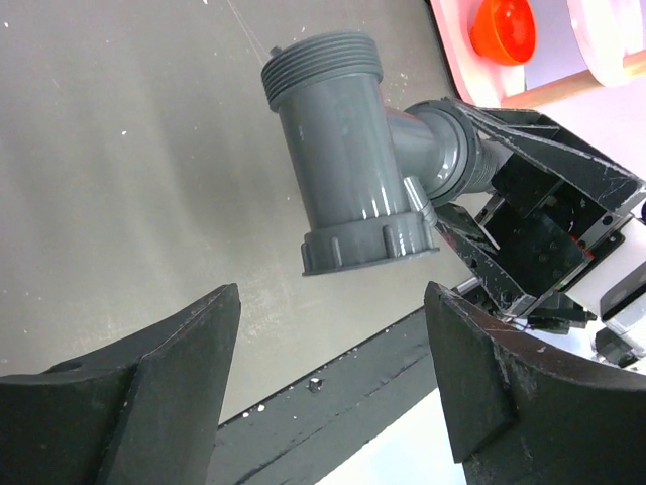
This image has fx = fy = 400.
### what is distance of the red bowl seen at [502, 27] to the camera
(Unit: meters) Number only.
0.569

### Using depth, how far is the point at [593, 457] from the red bowl seen at [502, 27], in meters? Number only.
0.654

### What's the z-distance of the point at [444, 216] from the camera, in meters? Number only.
0.276

### For the log: distance between the point at [444, 216] and the point at [40, 150], in meters? Number only.
0.314

### The point at [210, 314] vs the point at [40, 150]: is the first one nearer the camera?
yes

### Give me the range from the camera to the point at [81, 200]. (Unit: meters) Number only.
0.321

### What's the distance from my viewpoint to the point at [452, 367], in meters? Number only.
0.113

